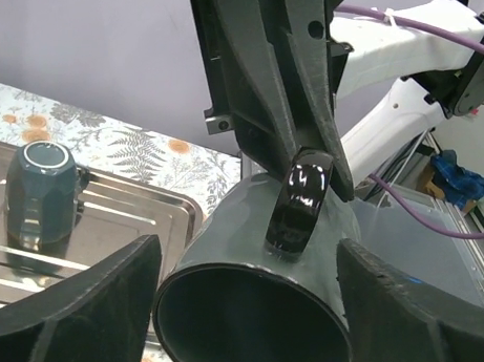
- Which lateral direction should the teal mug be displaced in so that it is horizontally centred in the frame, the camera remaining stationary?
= right
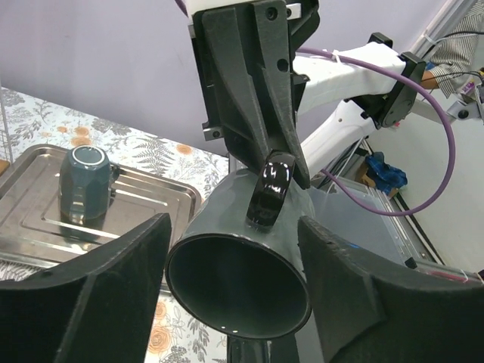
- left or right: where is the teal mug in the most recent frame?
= left
